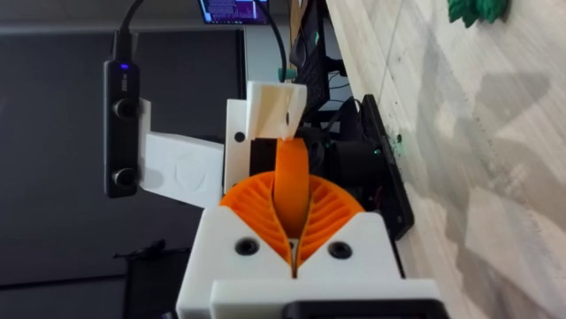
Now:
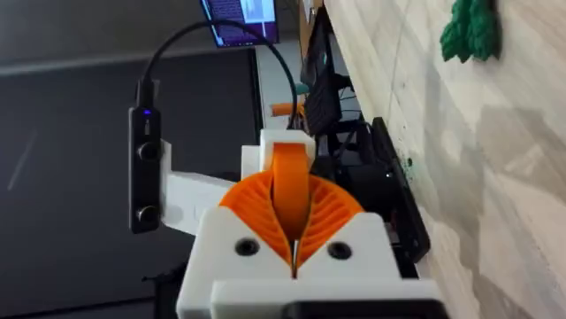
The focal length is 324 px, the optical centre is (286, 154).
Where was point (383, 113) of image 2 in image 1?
[374, 90]
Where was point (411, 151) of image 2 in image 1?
[402, 128]
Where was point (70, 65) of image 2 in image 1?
[45, 30]
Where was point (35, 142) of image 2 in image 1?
[4, 109]
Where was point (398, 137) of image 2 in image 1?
[389, 114]
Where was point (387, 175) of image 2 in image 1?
[375, 152]
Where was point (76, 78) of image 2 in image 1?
[52, 45]
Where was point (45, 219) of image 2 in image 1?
[12, 191]
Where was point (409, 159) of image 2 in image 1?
[398, 135]
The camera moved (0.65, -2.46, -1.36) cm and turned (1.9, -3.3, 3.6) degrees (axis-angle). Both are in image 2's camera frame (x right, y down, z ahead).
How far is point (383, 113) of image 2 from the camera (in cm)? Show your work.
In image 1: (374, 90)
Lens distortion: small
With the camera's turn undone = (374, 90) rotated by (-1.9, 3.3, -3.6) degrees = (390, 94)
Disparity in y = 94 - 113 = -19 px
Pixels from centre = 94 - 154 = -60 px
Depth = (focal length · move down - pixels from centre · move ahead) / disparity = (324 · (-2.46) - (-60) · (-1.36)) / (-19) = (-797.04 - 81.6) / (-19) = -878.64 / (-19) = 46.2 cm
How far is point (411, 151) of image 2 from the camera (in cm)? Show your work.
In image 1: (402, 128)
Lens distortion: small
With the camera's turn undone = (402, 128) rotated by (-1.9, 3.3, -3.6) degrees = (422, 130)
Disparity in y = 130 - 151 = -21 px
Pixels from centre = 130 - 154 = -24 px
Depth = (focal length · move down - pixels from centre · move ahead) / disparity = (324 · (-2.46) - (-24) · (-1.36)) / (-21) = (-797.04 - 32.64) / (-21) = -829.68 / (-21) = 39.5 cm
